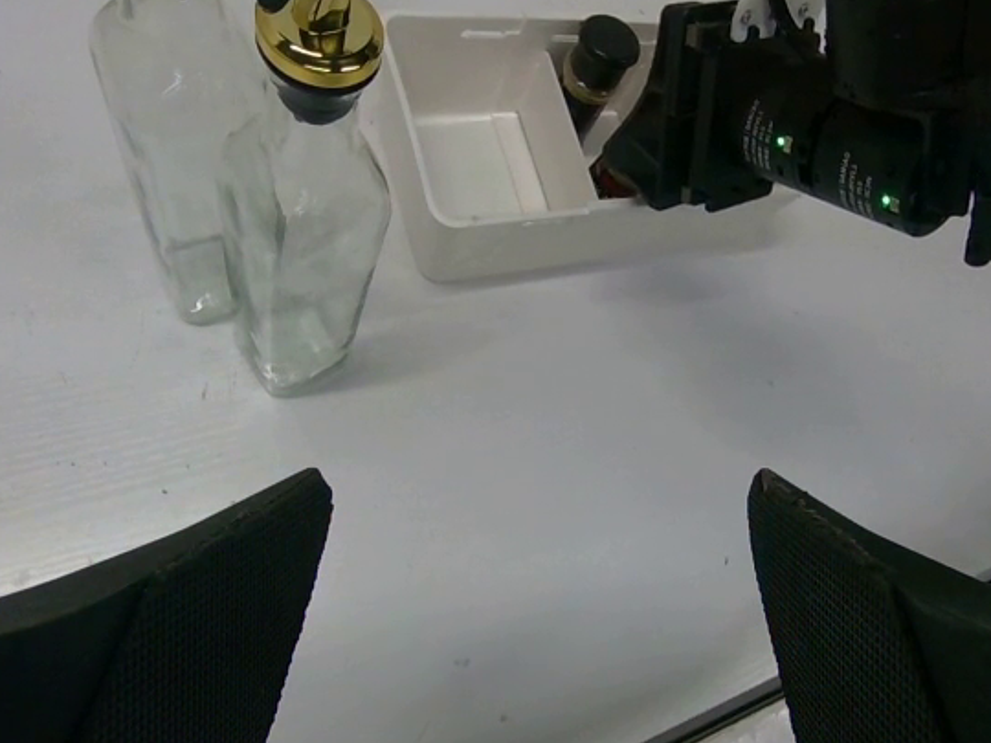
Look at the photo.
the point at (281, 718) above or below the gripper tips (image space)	below
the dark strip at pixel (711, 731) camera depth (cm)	45.7
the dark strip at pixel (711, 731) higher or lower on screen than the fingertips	lower
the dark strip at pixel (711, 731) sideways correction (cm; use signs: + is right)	10.0
